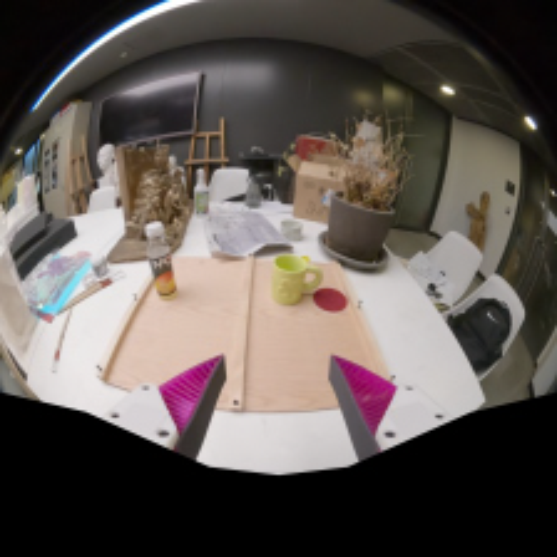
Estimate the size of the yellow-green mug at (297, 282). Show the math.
Real size ≈ 10.8 cm
Opposite edges: (297, 257), (297, 302)
Size in the image = 302 − 257 = 45 px
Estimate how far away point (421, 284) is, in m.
1.11
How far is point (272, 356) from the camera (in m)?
0.40
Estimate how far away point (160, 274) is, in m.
0.44
